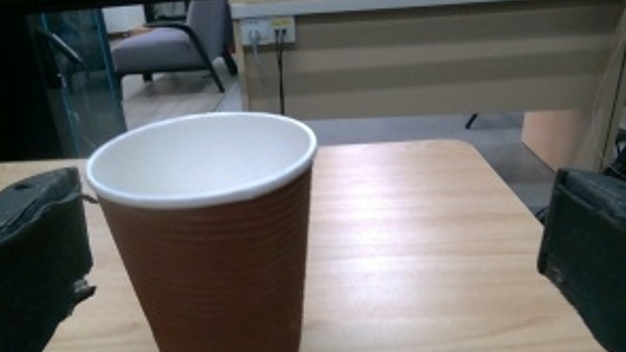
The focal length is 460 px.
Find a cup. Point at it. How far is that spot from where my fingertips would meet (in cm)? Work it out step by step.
Where the fingertips would meet: pixel (311, 183), depth ≈ 11.2 cm
Cup: pixel (204, 253), depth ≈ 15.3 cm
Forward = object depth - fingertip depth = 15.3 - 11.2 = 4.1 cm
Right of the fingertips ≈ -3.2 cm
Down from the fingertips ≈ 2.6 cm
Distance = sqrt(forward^2 + right^2 + down^2) = sqrt(4.1^2 + (-3.2)^2 + 2.6^2) = 5.8 cm
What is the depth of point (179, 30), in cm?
322.5
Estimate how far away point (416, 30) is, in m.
1.43
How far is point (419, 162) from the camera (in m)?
0.41
